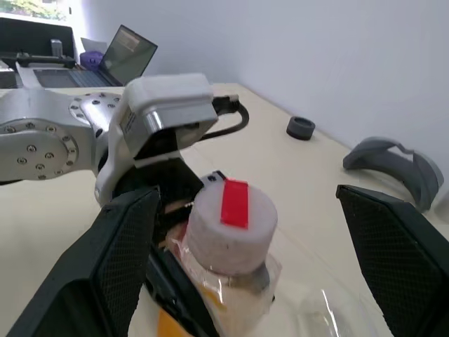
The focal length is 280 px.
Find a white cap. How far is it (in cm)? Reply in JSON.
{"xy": [226, 249], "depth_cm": 10.4}
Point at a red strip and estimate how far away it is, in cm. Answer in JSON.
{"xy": [234, 205], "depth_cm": 11.3}
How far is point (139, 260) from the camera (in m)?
0.082
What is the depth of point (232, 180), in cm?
12.7
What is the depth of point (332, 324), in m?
0.268
